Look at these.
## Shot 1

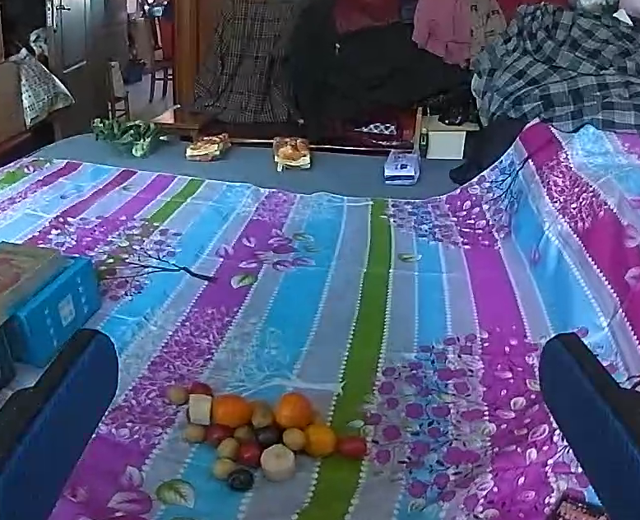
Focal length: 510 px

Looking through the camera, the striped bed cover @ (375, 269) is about 34.8 inches away.
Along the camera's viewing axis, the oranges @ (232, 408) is 20.6 inches out.
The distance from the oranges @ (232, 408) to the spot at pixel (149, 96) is 176.7 inches.
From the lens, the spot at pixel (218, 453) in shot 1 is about 19.9 inches away.
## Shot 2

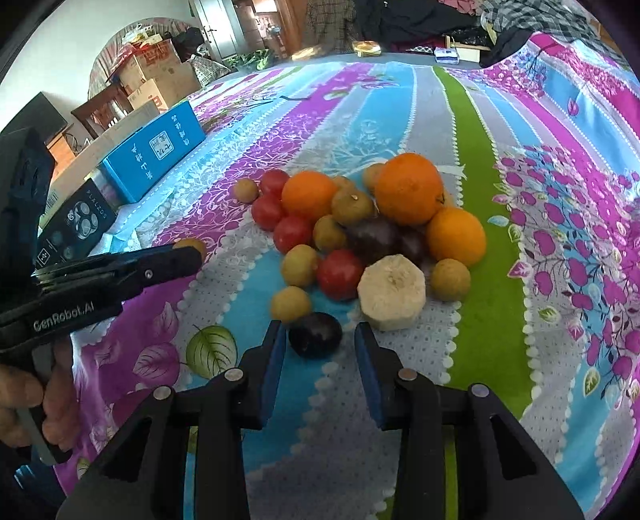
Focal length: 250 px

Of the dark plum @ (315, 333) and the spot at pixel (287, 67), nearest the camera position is the dark plum @ (315, 333).
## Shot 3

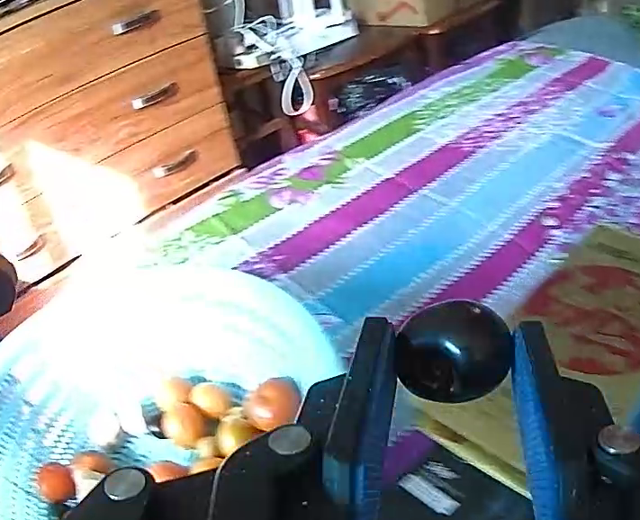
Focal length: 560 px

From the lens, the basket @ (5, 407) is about 17.1 inches away.
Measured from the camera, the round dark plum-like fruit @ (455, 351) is 4.4 inches away.
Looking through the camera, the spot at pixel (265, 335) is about 18.3 inches away.
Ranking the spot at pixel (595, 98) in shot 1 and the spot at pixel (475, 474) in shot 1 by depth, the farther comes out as the spot at pixel (595, 98) in shot 1.
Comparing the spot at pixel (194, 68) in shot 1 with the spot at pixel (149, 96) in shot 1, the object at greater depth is the spot at pixel (149, 96) in shot 1.
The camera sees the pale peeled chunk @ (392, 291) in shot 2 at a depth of 4.3 inches.
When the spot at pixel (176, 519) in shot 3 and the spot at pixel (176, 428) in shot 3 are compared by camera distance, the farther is the spot at pixel (176, 428) in shot 3.
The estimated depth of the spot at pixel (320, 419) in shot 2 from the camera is 3.9 inches.
